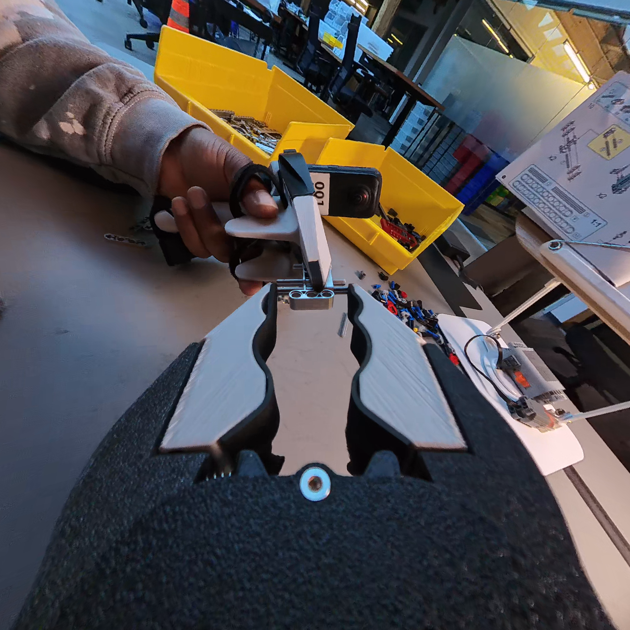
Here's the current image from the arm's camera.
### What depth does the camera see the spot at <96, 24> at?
86.7 inches

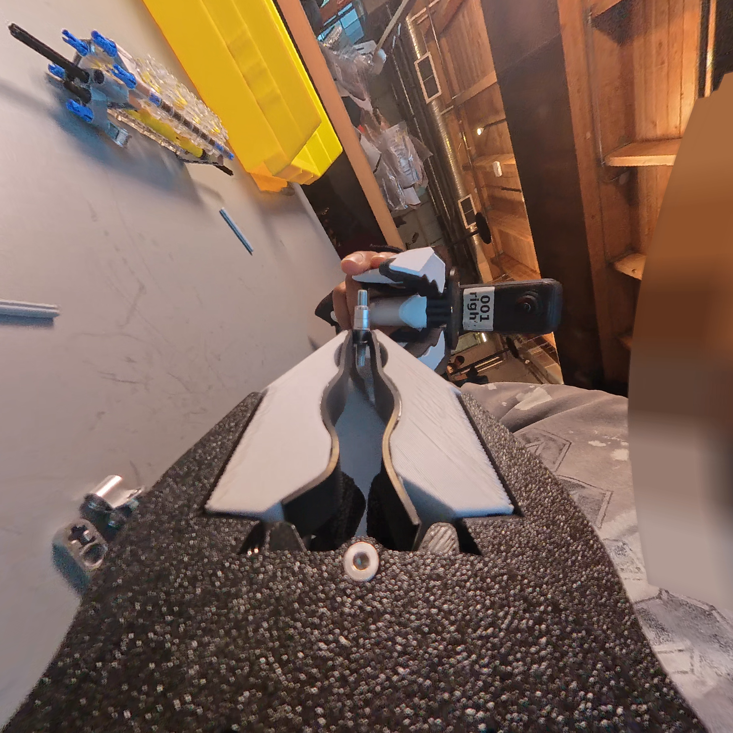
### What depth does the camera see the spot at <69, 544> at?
3.4 inches

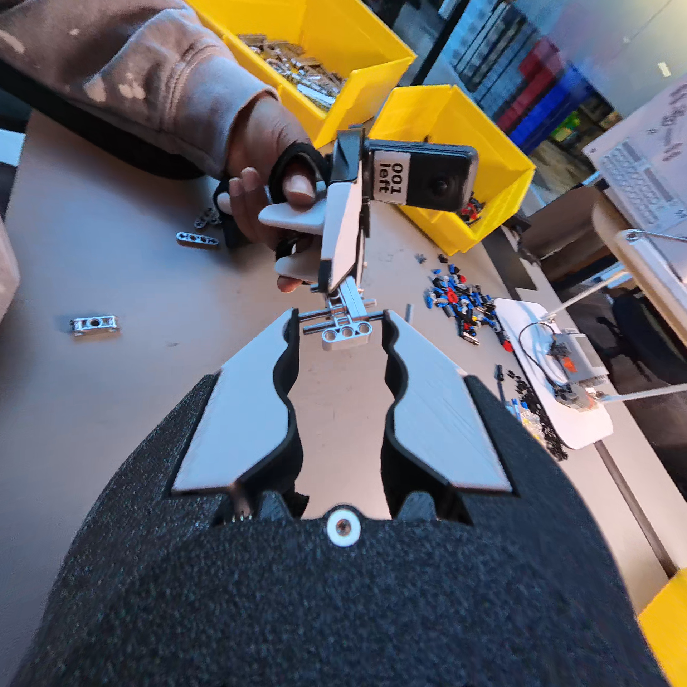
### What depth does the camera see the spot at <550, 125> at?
151.0 inches

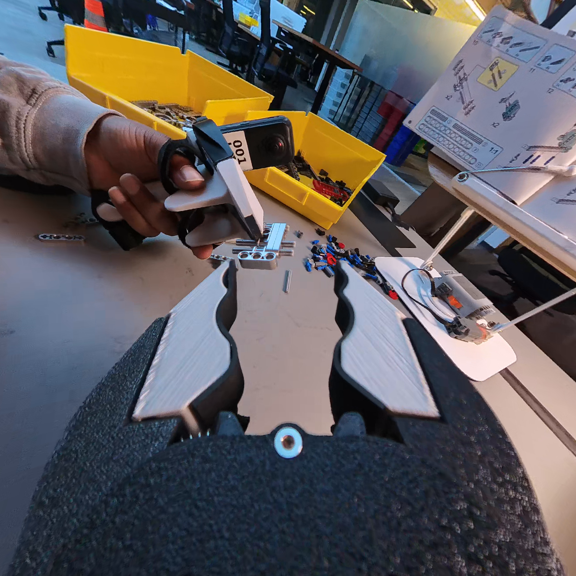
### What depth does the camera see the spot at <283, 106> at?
141.0 inches

